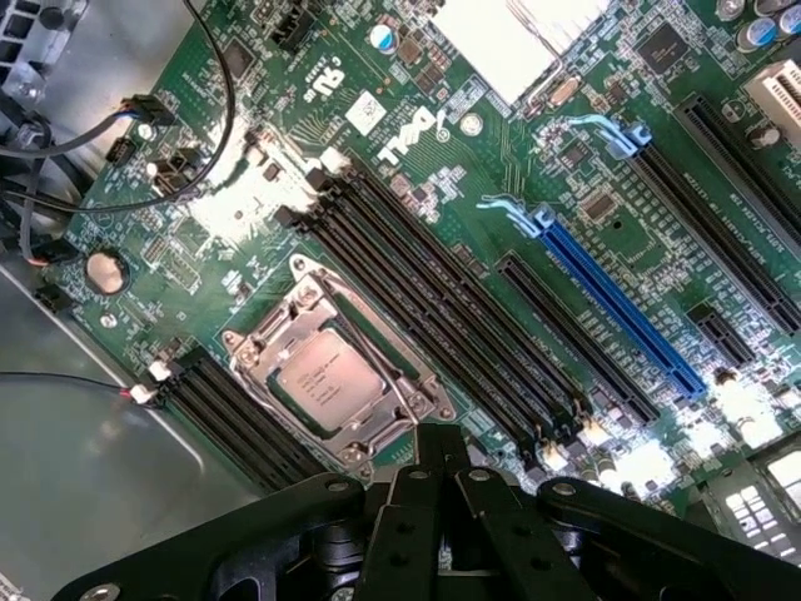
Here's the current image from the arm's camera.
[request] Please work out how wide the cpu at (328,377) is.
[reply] 4.1 centimeters
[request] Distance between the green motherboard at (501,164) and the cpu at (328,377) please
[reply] 12.0 centimeters
